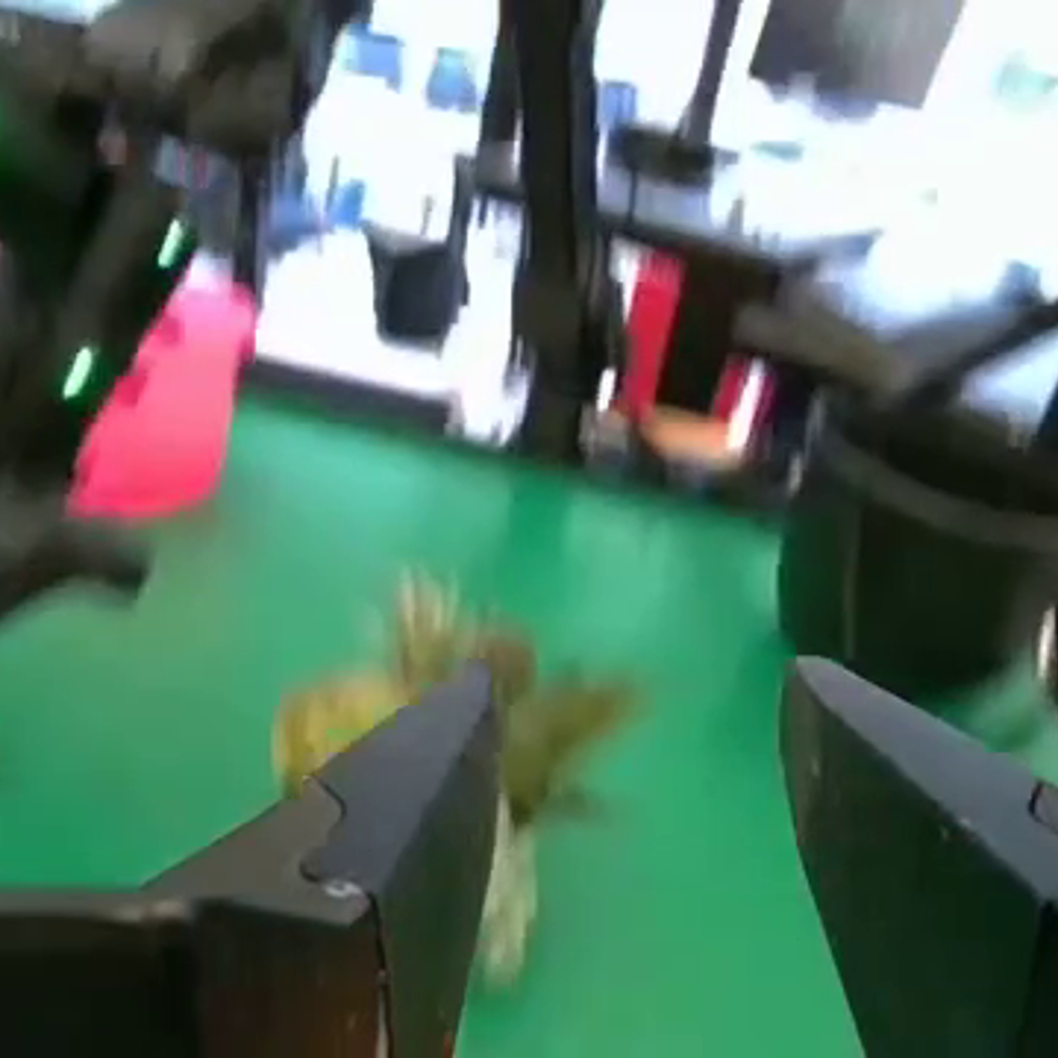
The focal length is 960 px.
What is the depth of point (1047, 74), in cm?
295.1
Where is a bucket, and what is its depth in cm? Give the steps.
Pixel: (941, 533)
Endpoints: (797, 495), (1052, 602)
Apparent size = √((1052 - 797)² + (602 - 495)²) = 277 px
Real size ≈ 14.3 cm
Depth = focal length × real size / apparent size = 960 × 14.3 / 277 = 49.6 cm
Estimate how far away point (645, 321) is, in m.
1.074
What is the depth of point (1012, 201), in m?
3.112
